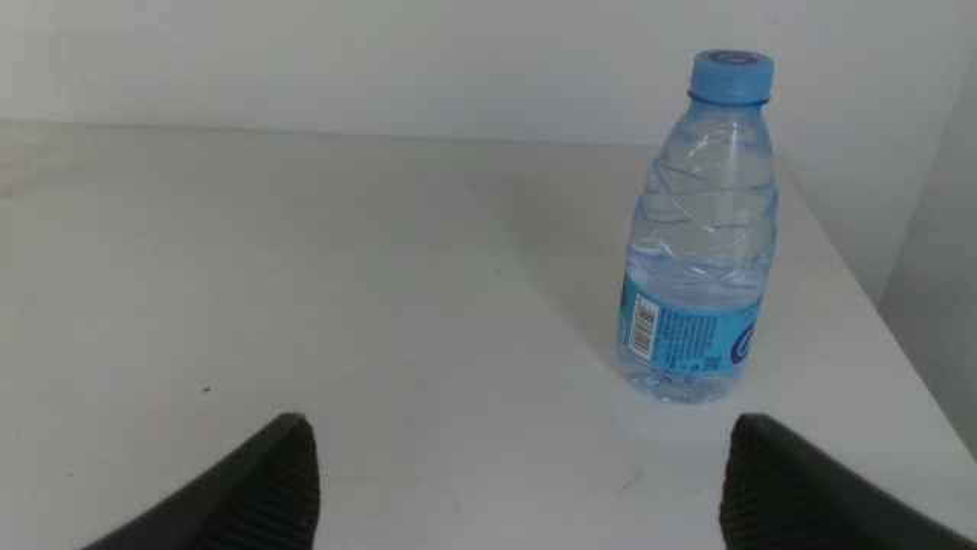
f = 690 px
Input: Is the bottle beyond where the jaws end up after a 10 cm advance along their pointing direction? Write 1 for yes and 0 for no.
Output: 1
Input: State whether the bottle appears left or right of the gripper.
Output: Right.
